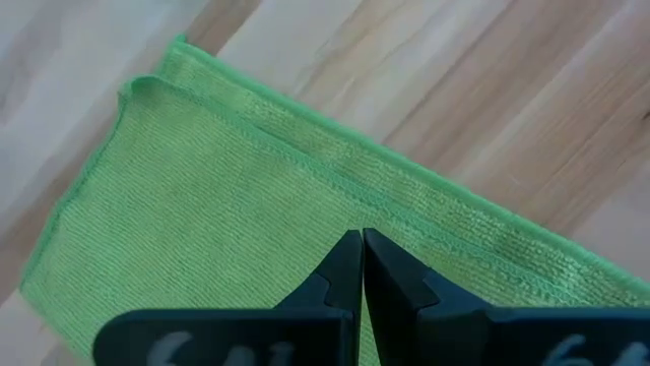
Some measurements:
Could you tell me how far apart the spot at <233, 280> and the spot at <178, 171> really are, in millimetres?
63 mm

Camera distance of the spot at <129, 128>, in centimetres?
18.0 cm

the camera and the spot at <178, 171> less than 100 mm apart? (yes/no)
no

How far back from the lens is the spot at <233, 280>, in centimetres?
15.0 cm

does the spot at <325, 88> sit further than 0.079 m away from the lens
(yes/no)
yes

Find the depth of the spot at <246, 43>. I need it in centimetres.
16.9 cm

